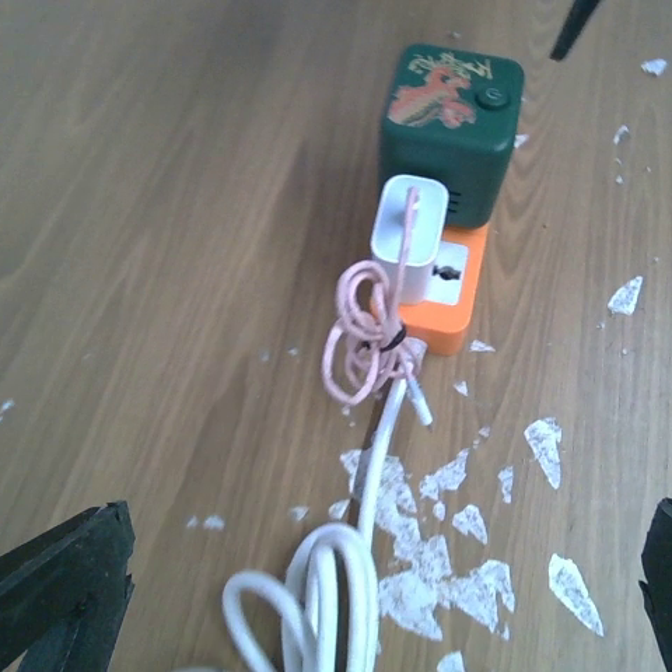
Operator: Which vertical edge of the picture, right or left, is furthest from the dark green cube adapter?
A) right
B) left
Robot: B) left
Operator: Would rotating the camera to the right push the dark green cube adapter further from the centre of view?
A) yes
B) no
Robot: B) no
